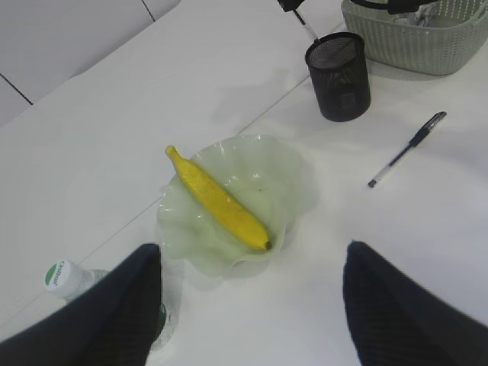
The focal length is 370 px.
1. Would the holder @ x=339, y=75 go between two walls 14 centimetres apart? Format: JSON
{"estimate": true}
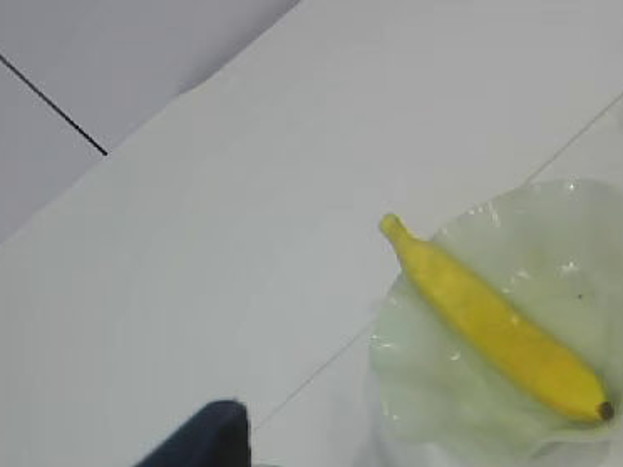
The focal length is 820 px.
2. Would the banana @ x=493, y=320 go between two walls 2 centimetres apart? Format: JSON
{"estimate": false}
